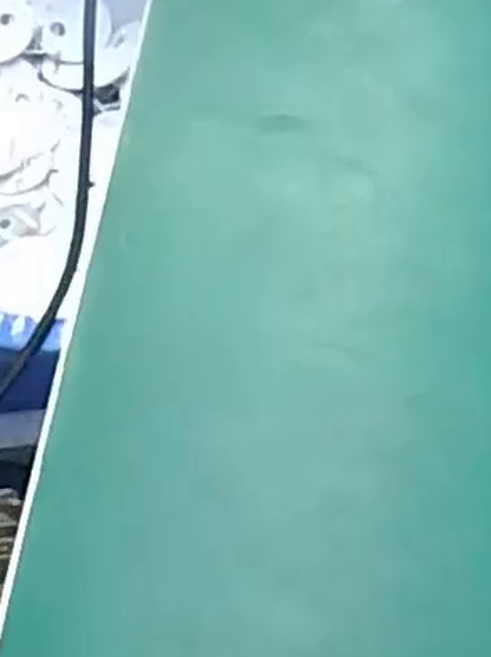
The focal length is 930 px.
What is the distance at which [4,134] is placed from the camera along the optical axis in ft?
2.42

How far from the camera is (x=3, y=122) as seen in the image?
28.98 inches

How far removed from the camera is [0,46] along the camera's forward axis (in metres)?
0.72

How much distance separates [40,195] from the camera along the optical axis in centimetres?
73.6

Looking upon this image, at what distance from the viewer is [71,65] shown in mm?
742

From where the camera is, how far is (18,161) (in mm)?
737

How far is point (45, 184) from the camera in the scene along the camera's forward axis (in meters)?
0.74
